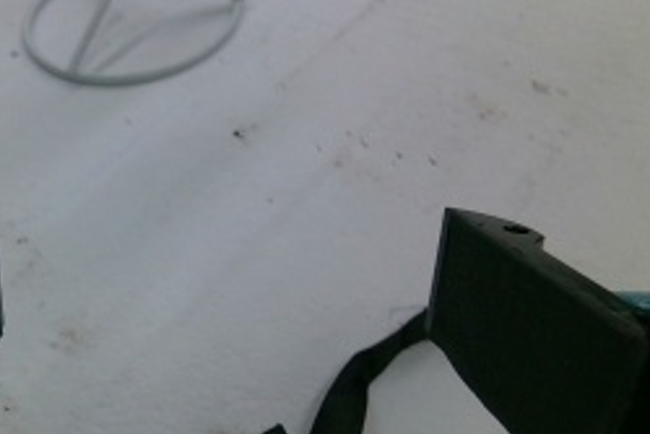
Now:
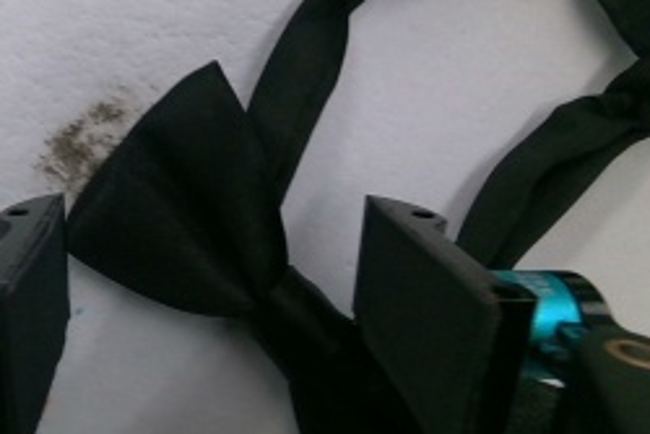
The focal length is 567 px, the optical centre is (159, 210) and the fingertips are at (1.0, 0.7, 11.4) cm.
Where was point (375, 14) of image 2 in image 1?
[385, 386]
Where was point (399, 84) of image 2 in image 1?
out of view
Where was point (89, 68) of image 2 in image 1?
[202, 419]
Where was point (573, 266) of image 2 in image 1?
out of view
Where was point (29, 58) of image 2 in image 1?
[164, 412]
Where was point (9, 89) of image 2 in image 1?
[150, 432]
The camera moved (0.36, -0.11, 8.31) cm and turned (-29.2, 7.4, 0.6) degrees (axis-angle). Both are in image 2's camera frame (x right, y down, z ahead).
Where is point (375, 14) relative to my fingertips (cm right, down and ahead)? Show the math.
Match in image 1: (385, 386)
Lens distortion: small
With the camera's turn undone = (385, 386) rotated by (29.2, -7.4, -0.6) degrees = (299, 87)
Parallax in x = 299 - 375 = -76 px
Pixels from centre = 299 - 159 = 140 px
Depth = (focal length · move right - pixels from centre · move ahead) / parallax = (567 · 0.36 - 140 · 8.31) / (-76) = (204.12 - 1163.4) / (-76) = -959.28 / (-76) = 12.6 cm
Right of the camera = (x - centre x) · depth / focal length = (375 - 159) · 12.6 / 567 = 4.8 cm
Down from the camera = (y - centre y) · depth / focal length = (14 - 210) · 12.6 / 567 = -4.4 cm
From the fingertips = (right, down, depth) - fingertips = (4.8, -4.4, 12.6) - (1.0, 0.7, 11.4) = (3.8, -5.1, 1.2) cm
Between the fingers? no
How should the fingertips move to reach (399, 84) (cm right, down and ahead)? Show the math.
Match in image 1: out of view, so can't triangulate
Depth ≈ 12.4 cm
Right of the camera = (x - centre x) · depth / focal length = (399 - 159) · 12.4 / 567 = 5.2 cm
Down from the camera = (y - centre y) · depth / focal length = (84 - 210) · 12.4 / 567 = -2.8 cm
From the fingertips = (right, down, depth) - fingertips = (5.2, -2.8, 12.4) - (1.0, 0.7, 11.4) = (4.2, -3.5, 1.0) cm
Between the fingers? no
